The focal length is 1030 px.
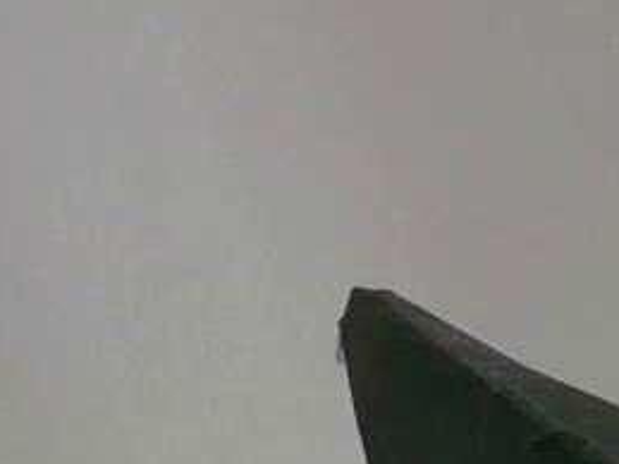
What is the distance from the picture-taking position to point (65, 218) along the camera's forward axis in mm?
329

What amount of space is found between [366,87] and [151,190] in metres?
0.085

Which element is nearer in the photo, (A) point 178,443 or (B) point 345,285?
(A) point 178,443

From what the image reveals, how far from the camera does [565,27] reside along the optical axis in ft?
1.309

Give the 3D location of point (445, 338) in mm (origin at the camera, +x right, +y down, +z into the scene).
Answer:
(15, 12, 128)

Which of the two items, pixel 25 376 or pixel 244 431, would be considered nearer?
pixel 25 376

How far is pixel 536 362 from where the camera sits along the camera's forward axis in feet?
1.251

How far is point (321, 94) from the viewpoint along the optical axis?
14.33 inches

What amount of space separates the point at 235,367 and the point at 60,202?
3.10 inches

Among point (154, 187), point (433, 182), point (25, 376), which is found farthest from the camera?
point (433, 182)

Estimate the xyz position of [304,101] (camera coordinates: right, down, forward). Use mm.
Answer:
(-3, -45, 362)

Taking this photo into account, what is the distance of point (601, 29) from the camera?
404mm

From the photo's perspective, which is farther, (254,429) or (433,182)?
(433,182)

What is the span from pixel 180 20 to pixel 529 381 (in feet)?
0.847

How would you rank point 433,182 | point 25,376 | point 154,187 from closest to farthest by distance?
point 25,376 < point 154,187 < point 433,182

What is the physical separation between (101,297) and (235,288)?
4.5cm

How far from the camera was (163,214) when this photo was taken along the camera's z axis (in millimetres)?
340

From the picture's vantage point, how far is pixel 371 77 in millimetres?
371

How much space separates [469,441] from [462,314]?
10.33 inches

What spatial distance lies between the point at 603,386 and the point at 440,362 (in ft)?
0.928

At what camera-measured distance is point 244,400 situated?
0.344 metres

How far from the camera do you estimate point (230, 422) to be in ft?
1.121

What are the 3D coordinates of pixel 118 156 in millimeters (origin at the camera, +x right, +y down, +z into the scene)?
(-64, -25, 337)
